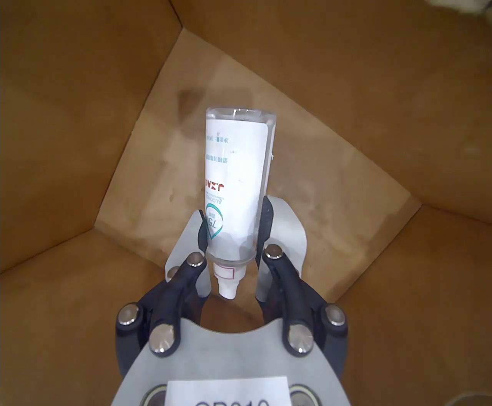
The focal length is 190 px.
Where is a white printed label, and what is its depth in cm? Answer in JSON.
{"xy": [235, 162], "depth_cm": 9.3}
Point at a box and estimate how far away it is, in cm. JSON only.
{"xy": [77, 115], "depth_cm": 11.0}
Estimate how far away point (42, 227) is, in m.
0.132
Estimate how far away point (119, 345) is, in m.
0.061
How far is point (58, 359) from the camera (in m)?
0.099
